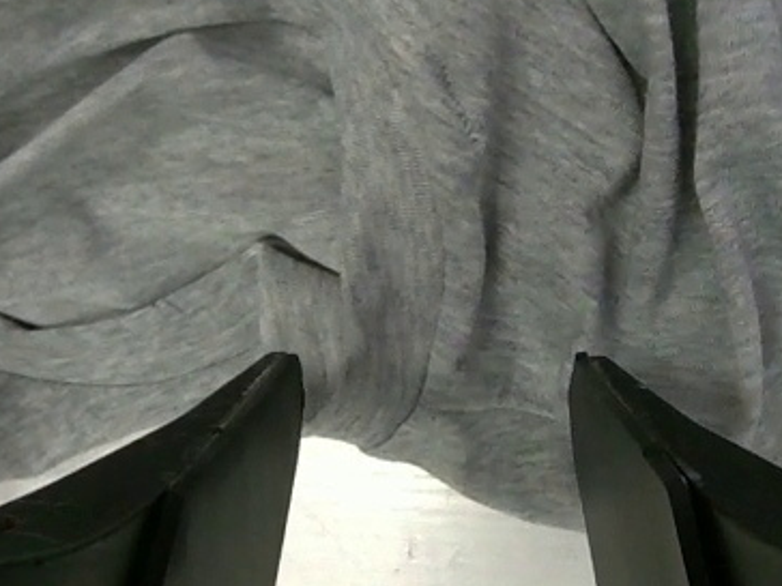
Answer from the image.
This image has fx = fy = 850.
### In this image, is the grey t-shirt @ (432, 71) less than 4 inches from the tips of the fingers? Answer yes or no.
yes

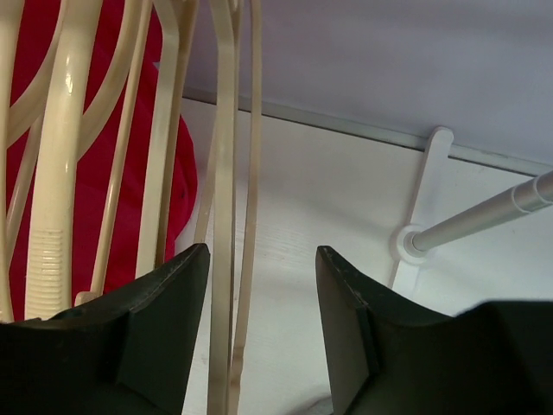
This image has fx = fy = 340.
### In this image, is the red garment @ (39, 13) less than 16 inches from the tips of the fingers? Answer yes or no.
yes

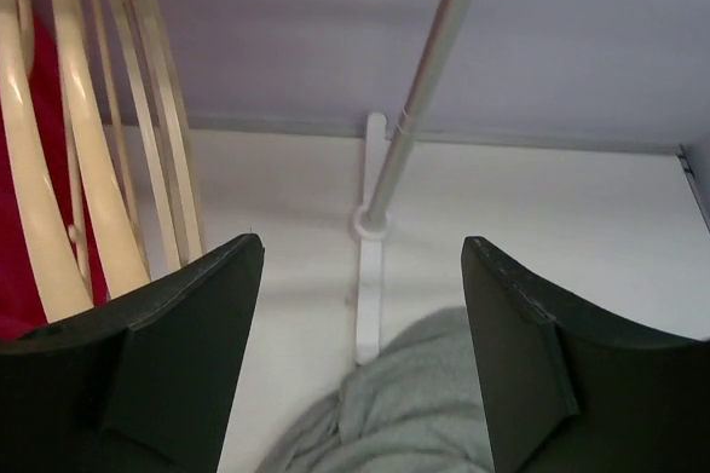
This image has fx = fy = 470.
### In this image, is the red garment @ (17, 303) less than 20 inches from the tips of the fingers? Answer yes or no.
yes

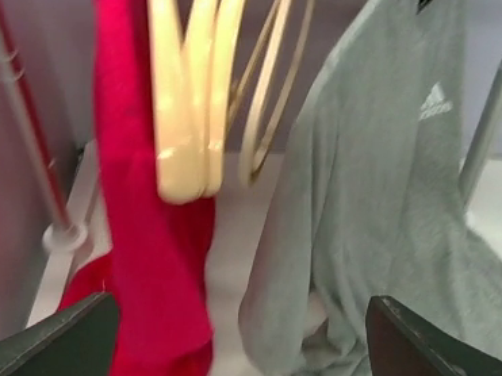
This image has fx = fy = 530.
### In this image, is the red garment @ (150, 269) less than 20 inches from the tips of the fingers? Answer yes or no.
yes

